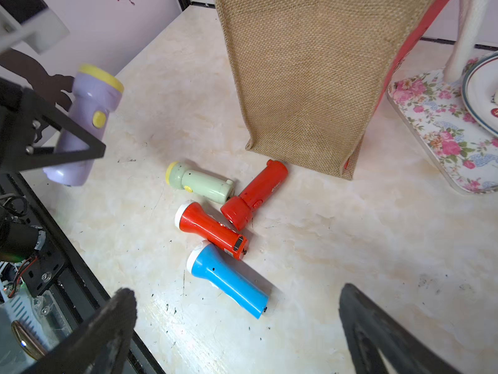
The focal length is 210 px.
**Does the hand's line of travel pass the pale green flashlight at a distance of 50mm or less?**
No.

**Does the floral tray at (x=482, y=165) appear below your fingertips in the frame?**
No.

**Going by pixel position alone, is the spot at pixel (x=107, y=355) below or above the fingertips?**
Below.

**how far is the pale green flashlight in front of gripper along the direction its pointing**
239mm.

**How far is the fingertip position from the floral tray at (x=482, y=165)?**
413mm.

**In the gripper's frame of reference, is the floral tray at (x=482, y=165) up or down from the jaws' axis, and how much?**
Down by 29mm.

